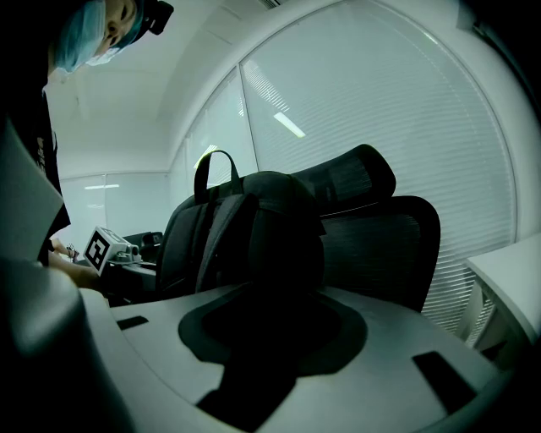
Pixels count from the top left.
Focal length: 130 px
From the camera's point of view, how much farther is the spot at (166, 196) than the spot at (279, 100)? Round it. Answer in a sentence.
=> It's 164 cm farther away.
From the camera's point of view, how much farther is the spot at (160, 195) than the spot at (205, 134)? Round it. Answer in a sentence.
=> It's 101 cm farther away.
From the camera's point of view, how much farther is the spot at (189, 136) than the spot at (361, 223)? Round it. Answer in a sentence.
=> It's 110 cm farther away.
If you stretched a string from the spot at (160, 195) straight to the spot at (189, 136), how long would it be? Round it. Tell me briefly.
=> Approximately 149 cm.
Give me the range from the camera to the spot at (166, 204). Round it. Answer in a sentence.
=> The camera is 215 cm from the spot at (166, 204).
